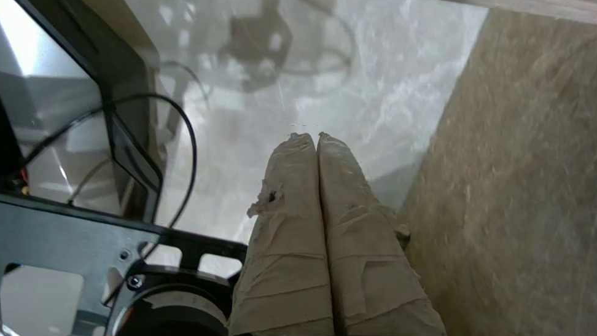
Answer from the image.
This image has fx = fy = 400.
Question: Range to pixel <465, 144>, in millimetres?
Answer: 626

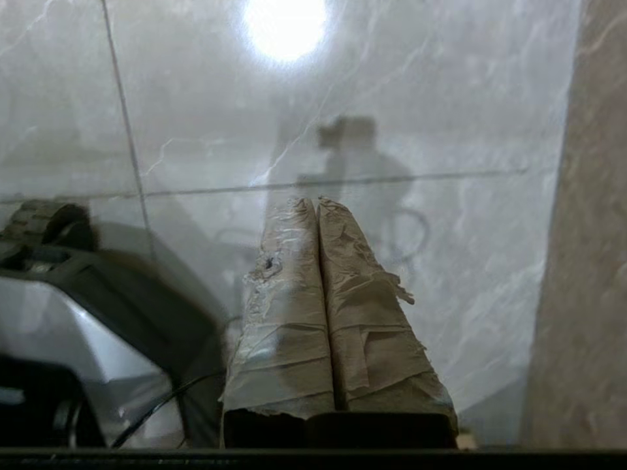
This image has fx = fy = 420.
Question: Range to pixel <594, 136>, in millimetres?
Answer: 501

